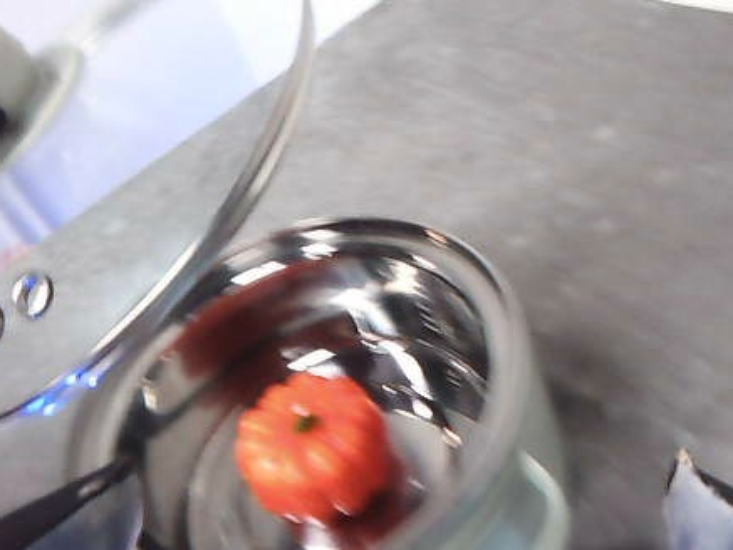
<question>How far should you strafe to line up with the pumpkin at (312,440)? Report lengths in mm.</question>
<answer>46 mm to the left</answer>
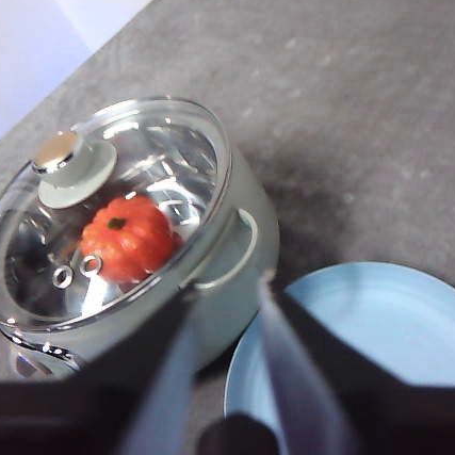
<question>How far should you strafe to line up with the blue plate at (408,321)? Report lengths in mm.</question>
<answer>136 mm to the right</answer>
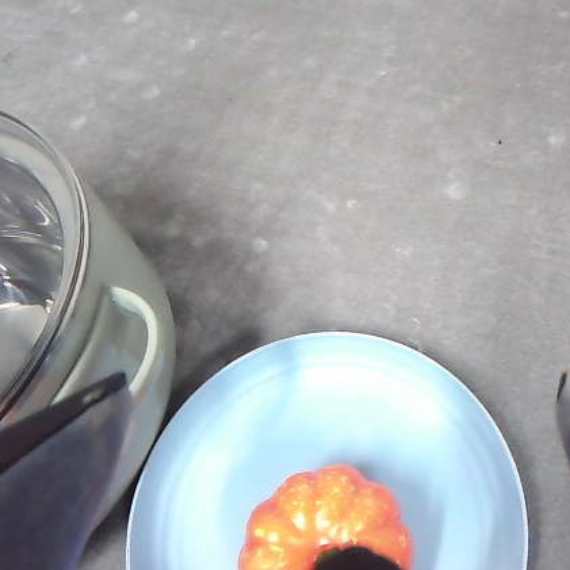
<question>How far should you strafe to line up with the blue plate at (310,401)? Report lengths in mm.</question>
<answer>21 mm to the left</answer>
